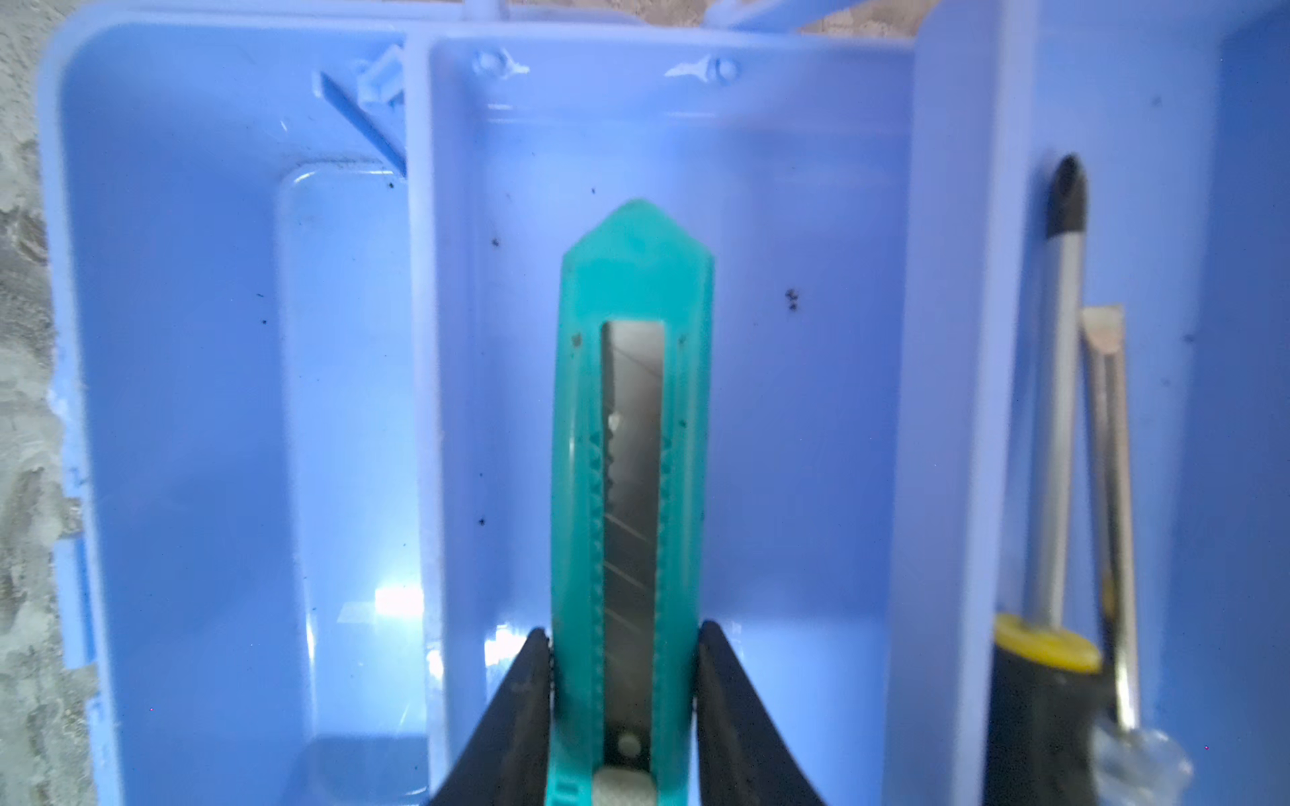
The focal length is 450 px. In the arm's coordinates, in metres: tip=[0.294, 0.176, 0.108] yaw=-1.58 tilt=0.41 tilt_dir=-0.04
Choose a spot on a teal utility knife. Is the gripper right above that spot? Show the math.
Teal utility knife: pixel (633, 342)
Spot straight below the gripper: (608, 652)
Error right in the picture ~ 0.004 m
Error up in the picture ~ 0.060 m
Picture right, in the arm's axes = (cos(yaw), sin(yaw)) = (cos(-1.58), sin(-1.58)) = (-0.009, -1.000)
Picture up, in the arm's axes = (-sin(yaw), cos(yaw)) = (1.000, -0.009)
Move = error right * picture right + error up * picture up = 0.004 * (-0.009, -1.000) + 0.060 * (1.000, -0.009) = (0.060, -0.005) m
Goal = tip + move = (0.294, 0.176) + (0.060, -0.005) = (0.354, 0.171) m
Length of the move = sqrt(0.060**2 + (-0.005)**2) = 0.060 m
Lined up (within 0.02 m)? 0.060 >= 0.02, so no
